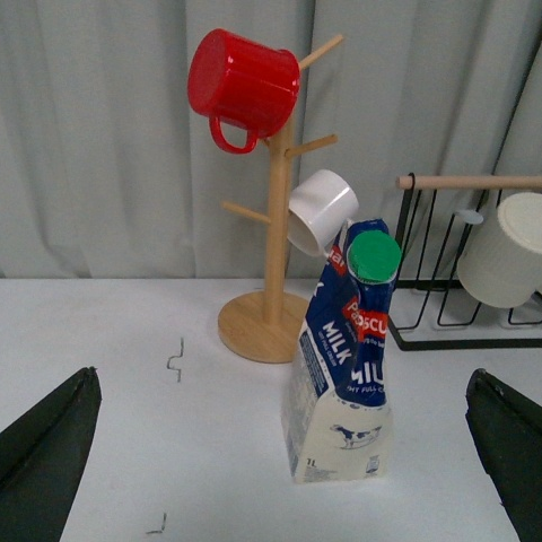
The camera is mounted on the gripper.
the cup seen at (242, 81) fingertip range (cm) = 28.7
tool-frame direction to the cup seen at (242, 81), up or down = up
